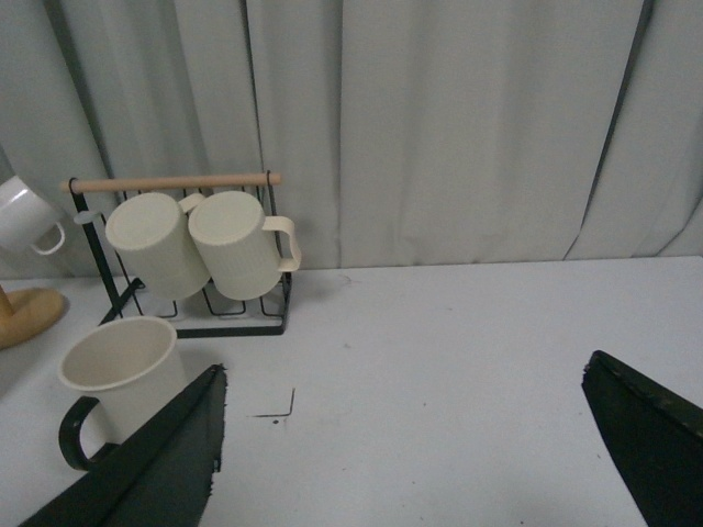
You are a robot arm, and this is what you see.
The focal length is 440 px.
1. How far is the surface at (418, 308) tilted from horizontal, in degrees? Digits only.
0
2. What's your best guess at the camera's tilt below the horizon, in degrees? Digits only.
30
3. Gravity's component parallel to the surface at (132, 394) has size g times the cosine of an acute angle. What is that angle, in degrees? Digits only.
3
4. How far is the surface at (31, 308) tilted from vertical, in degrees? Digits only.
89
